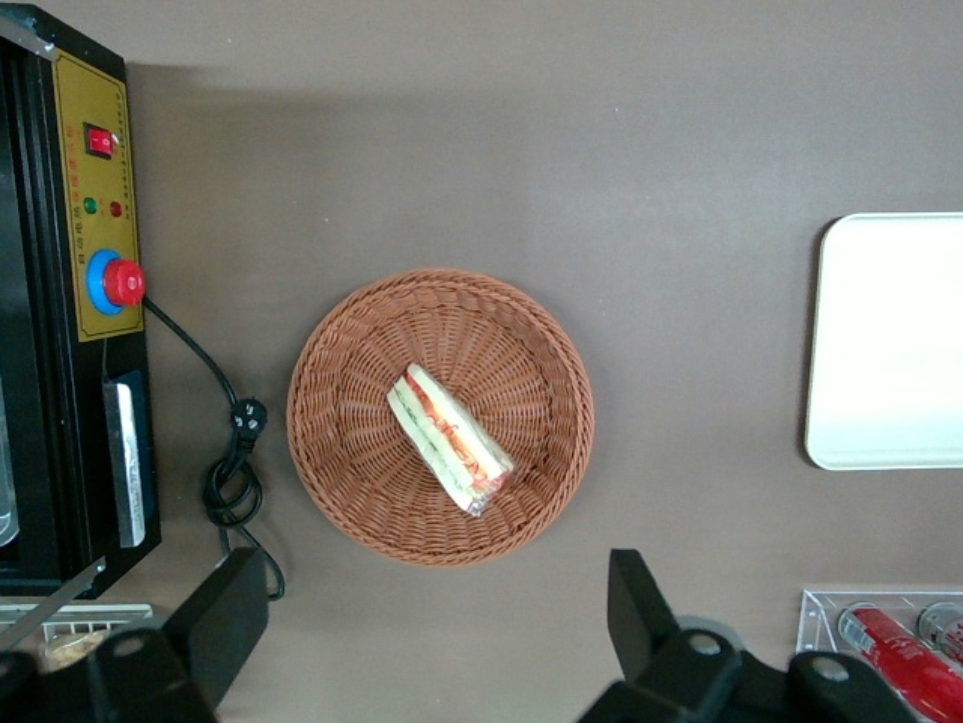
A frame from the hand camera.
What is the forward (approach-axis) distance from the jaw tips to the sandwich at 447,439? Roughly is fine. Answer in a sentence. For the fingertips to be even with the sandwich at 447,439, the arm must advance 35 cm.
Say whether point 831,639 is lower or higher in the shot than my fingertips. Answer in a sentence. In the shot, point 831,639 appears lower than the fingertips.
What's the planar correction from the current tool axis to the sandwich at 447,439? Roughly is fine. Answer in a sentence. The sideways and vertical offset from the gripper's axis to the sandwich at 447,439 is 2 cm to the left and 7 cm down.
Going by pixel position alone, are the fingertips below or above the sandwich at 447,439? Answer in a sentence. The fingertips appear below the sandwich at 447,439 in the frame.
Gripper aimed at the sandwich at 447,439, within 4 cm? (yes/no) no
